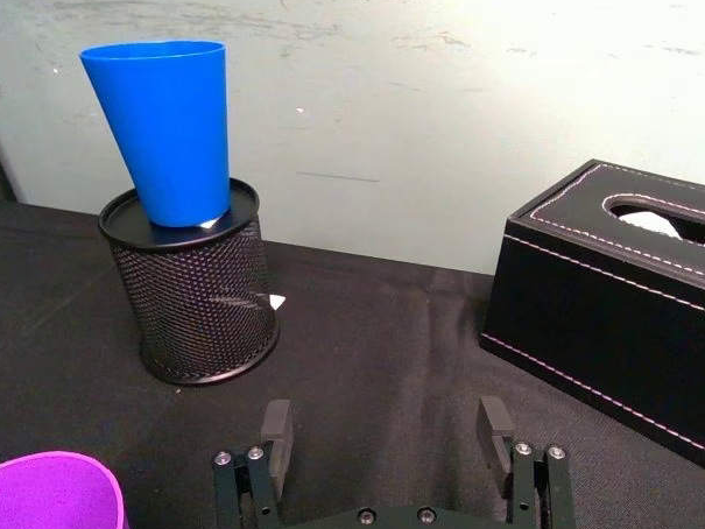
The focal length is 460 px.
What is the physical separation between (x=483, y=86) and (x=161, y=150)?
17.02 inches

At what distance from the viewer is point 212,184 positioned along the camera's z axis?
0.23 metres

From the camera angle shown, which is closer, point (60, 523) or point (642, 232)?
point (60, 523)

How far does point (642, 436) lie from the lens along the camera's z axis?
0.24 m

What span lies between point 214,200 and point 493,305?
172 millimetres

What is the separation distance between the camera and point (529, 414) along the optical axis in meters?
0.25

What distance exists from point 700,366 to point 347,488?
0.567 ft

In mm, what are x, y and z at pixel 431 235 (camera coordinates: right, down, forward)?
(114, -41, 664)

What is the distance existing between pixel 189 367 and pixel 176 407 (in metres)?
0.02

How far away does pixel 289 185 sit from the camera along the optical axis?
2.260 ft

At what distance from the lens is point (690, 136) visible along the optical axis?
0.50 m

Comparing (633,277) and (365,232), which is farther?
(365,232)

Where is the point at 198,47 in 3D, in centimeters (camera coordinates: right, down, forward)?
(-7.8, -11.0, 23.0)

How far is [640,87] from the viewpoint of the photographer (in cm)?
48.7

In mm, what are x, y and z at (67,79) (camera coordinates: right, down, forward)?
(-445, -288, 707)

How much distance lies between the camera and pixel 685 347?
0.687 ft

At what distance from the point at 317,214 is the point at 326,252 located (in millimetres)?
319

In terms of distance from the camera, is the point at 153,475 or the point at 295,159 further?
the point at 295,159

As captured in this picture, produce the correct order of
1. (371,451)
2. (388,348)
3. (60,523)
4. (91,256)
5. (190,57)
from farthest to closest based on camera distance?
1. (91,256)
2. (388,348)
3. (371,451)
4. (190,57)
5. (60,523)

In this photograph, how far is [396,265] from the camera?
1.239 ft

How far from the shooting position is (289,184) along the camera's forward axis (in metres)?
0.69

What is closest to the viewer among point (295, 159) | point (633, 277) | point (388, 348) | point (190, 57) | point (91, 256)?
point (190, 57)

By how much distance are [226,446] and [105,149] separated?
0.69m
